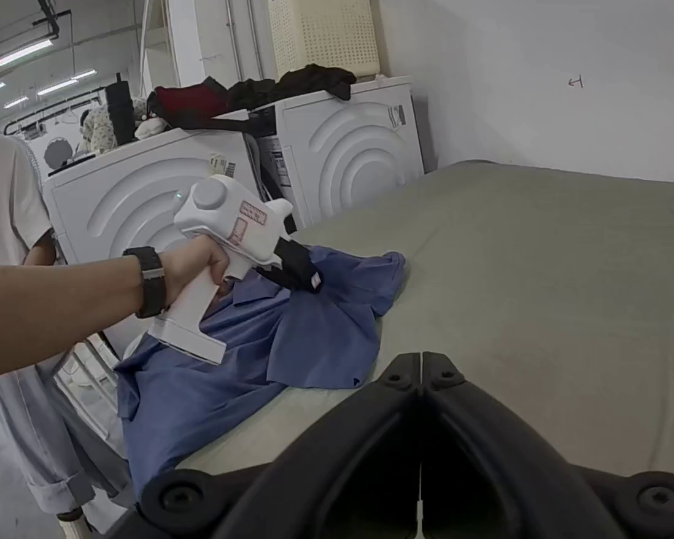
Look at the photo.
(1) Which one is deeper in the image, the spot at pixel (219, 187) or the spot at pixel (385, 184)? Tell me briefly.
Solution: The spot at pixel (385, 184) sits farther back.
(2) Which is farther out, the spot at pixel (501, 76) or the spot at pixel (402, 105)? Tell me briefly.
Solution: I think the spot at pixel (402, 105).
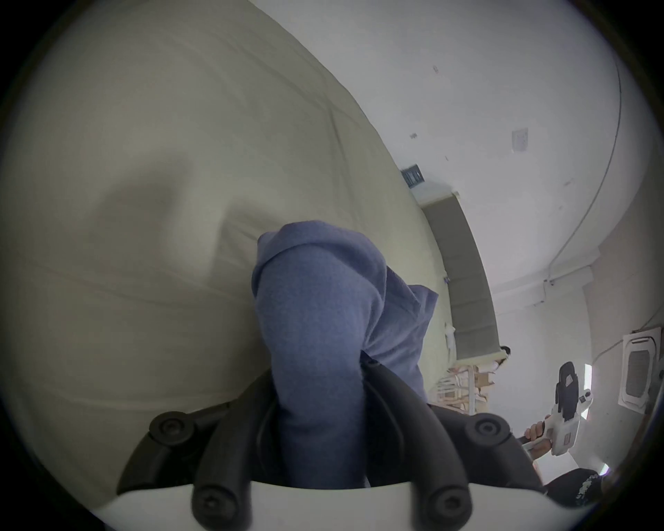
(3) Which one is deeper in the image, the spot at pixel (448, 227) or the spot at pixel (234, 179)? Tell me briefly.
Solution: The spot at pixel (448, 227) sits farther back.
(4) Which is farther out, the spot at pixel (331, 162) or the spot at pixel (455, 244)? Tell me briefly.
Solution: I think the spot at pixel (455, 244).
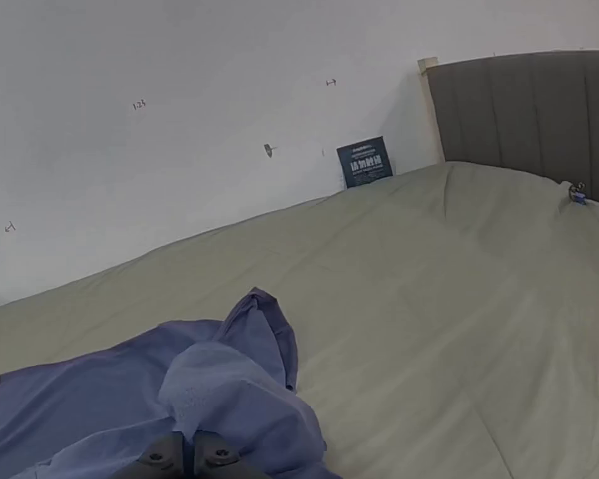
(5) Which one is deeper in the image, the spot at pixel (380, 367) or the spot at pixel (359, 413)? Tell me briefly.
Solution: The spot at pixel (380, 367) sits farther back.
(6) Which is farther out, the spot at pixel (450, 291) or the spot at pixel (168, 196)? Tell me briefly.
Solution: I think the spot at pixel (168, 196).
